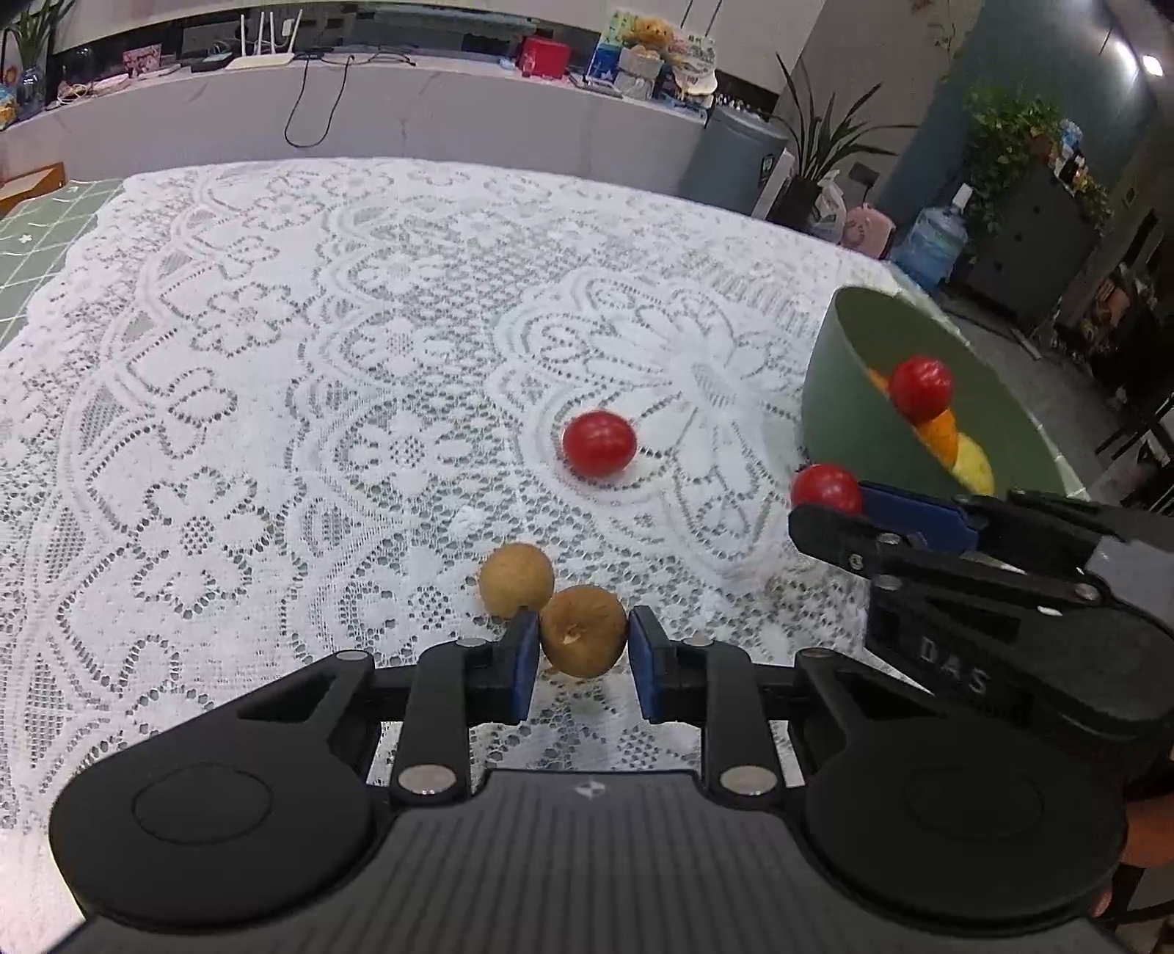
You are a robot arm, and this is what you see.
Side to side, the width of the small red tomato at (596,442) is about 33 mm.
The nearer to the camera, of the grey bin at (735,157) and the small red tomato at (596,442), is the small red tomato.
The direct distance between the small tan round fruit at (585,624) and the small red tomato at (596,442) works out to 105 mm.
